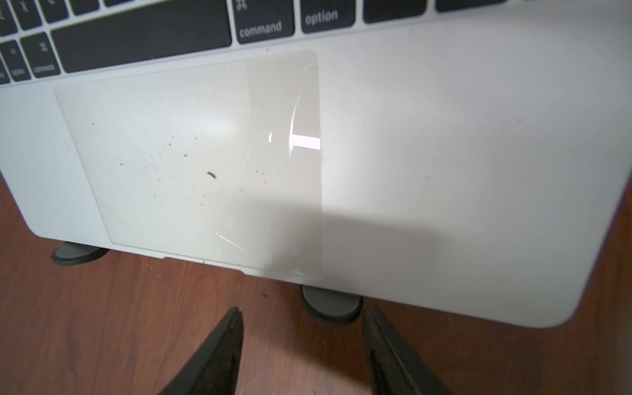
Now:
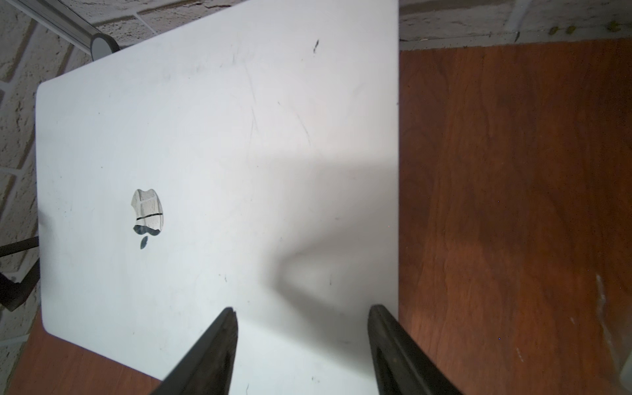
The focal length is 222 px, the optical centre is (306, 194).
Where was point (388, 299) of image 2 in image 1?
moved
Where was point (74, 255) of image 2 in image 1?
out of view
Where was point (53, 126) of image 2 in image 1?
out of view
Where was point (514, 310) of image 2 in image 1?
out of view
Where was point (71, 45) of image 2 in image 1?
out of view
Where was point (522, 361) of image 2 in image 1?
out of view
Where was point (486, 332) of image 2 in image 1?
out of view
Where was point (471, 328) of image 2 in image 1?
out of view
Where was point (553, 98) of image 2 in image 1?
out of view
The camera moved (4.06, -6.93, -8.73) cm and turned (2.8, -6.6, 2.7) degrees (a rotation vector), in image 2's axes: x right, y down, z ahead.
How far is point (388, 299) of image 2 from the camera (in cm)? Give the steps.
Match in image 1: it moved, so can't triangulate
Estimated depth: about 9.7 cm
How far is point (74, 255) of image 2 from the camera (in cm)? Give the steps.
Match in image 1: out of view, so can't triangulate
Estimated depth: about 18.3 cm
